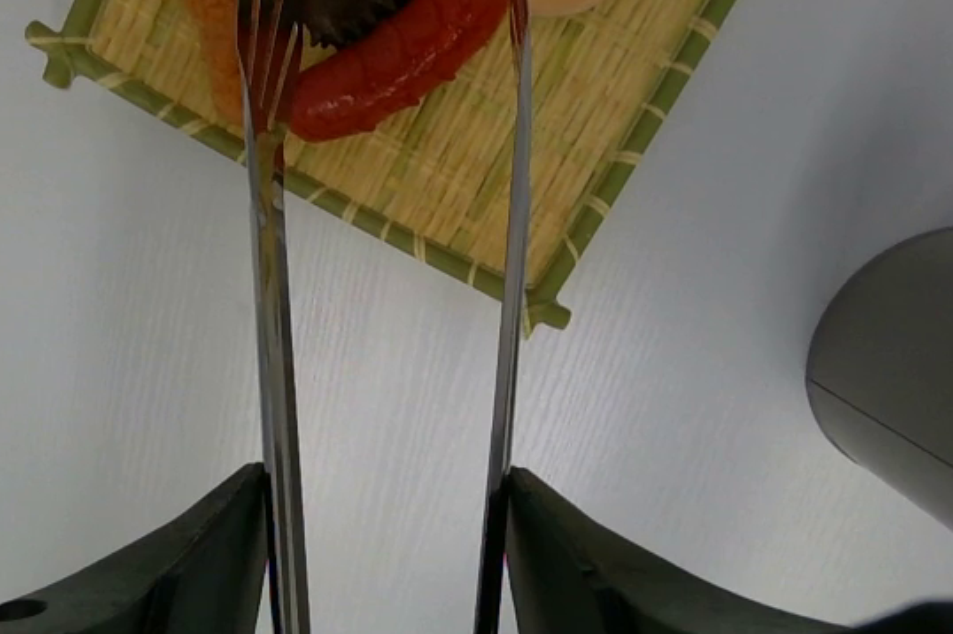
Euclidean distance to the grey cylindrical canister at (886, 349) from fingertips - 0.195 m.
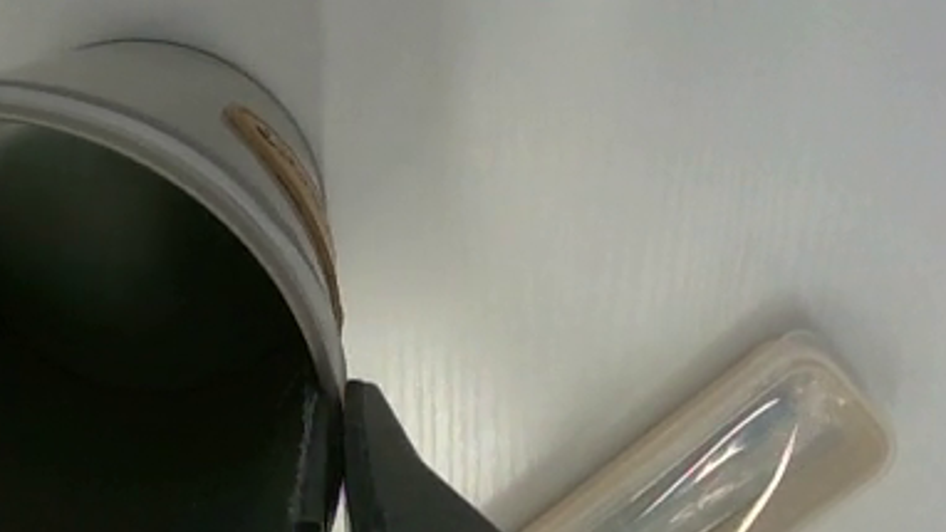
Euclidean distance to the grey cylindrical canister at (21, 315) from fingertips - 0.138 m.
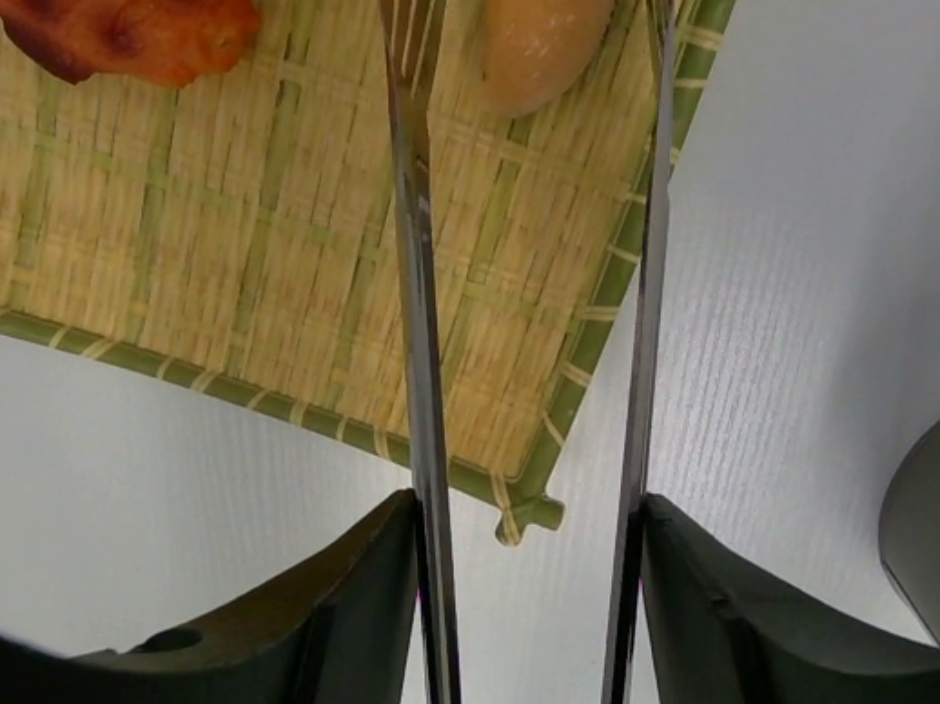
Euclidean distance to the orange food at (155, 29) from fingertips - 0.161 m.
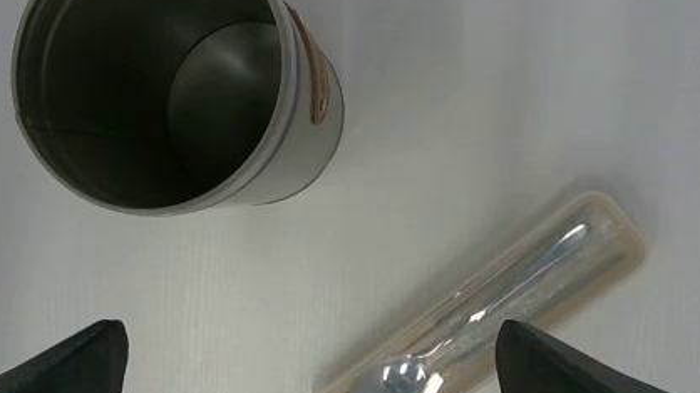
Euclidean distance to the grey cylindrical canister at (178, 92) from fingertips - 0.275 m.
